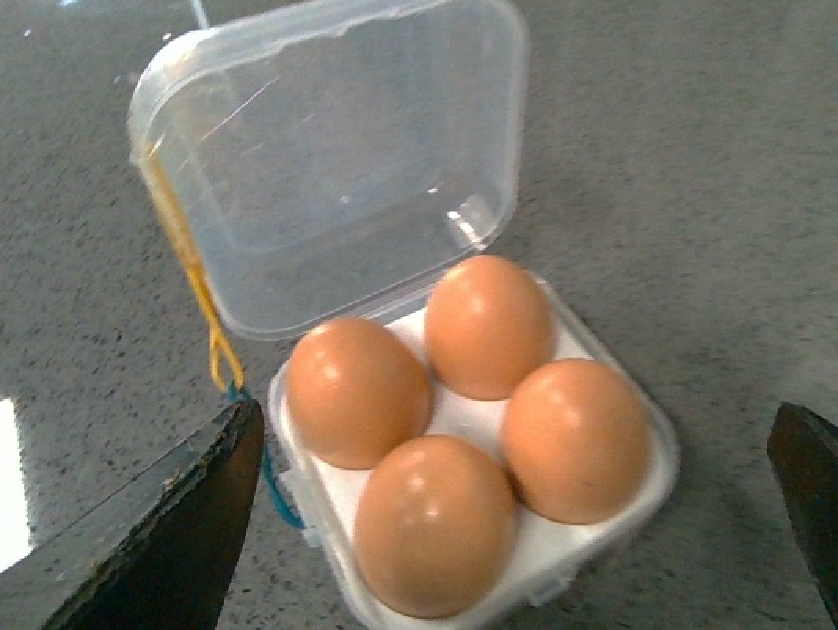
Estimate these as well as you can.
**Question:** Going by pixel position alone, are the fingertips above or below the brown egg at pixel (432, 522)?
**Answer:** Above

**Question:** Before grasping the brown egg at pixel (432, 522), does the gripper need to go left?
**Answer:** Yes

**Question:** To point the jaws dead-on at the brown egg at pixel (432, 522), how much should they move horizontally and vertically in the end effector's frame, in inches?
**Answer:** 0.5 in left; 2.1 in down

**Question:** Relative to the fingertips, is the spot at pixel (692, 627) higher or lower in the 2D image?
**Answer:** Lower

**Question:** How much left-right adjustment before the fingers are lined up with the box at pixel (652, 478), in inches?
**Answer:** 1.8 in right

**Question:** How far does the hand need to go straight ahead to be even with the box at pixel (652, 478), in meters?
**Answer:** 0.048 m

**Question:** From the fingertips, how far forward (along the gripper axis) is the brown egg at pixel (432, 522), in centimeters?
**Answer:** 2.3 cm

